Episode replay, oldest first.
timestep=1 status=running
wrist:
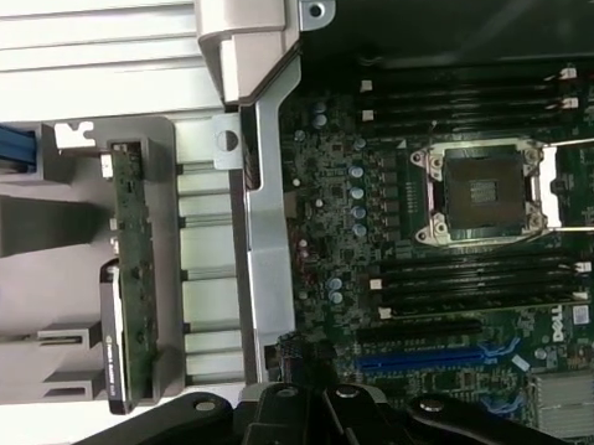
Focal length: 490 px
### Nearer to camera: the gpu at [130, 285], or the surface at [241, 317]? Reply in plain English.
The gpu at [130, 285] is nearer the lens.

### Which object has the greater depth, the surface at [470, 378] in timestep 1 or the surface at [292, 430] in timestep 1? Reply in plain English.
Farther: the surface at [470, 378] in timestep 1

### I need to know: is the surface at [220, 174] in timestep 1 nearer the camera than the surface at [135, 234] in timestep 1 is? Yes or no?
No

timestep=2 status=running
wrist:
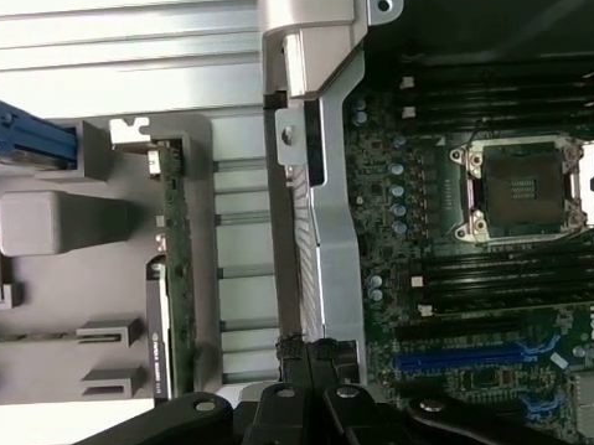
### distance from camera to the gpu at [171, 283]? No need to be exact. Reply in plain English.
About 282 mm from the camera.

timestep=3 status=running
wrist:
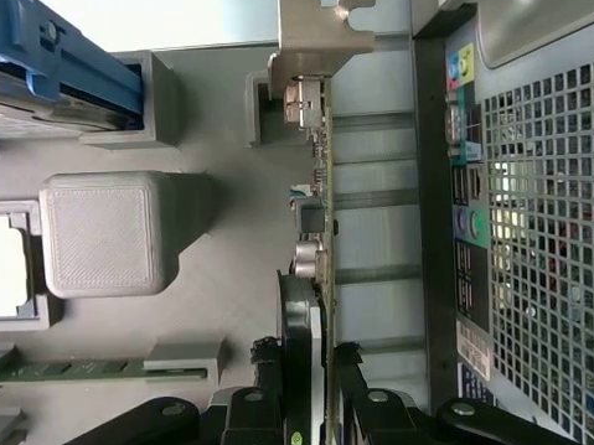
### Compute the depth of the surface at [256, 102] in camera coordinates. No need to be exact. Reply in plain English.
It's about 207 mm away.

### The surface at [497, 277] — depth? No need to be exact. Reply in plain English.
Looks like 197 mm.

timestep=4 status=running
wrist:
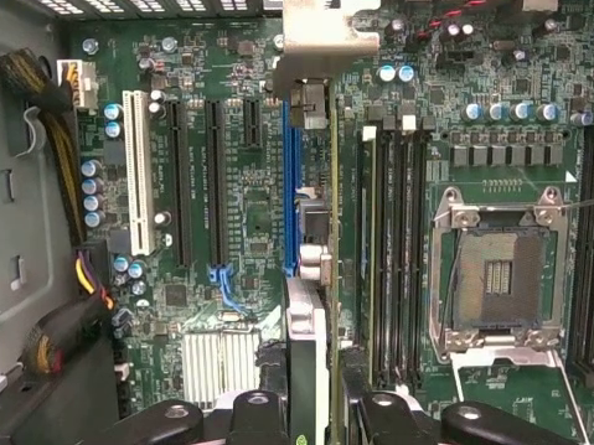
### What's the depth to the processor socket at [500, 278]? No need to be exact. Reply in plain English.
Approximately 279 mm.

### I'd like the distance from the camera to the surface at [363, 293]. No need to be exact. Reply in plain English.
Its depth is about 275 mm.

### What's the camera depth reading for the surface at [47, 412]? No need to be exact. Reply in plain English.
I'd estimate 188 mm.

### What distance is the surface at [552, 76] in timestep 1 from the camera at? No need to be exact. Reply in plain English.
348 mm.

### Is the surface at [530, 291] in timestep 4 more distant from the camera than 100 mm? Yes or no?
Yes

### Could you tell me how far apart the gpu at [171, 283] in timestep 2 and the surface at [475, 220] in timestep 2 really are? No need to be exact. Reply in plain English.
I get 214 mm.

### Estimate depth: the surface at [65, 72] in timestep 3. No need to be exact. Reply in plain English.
The surface at [65, 72] in timestep 3 sits about 132 mm away.

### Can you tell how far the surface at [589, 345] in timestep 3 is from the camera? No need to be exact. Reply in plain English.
Somewhere near 142 mm.

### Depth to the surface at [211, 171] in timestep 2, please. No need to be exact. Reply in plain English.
The camera is 357 mm from the surface at [211, 171] in timestep 2.

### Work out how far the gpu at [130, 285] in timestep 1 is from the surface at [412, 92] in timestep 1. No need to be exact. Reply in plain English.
I'd say 230 mm.

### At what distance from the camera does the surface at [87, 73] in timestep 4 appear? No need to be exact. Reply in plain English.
Depth: 241 mm.

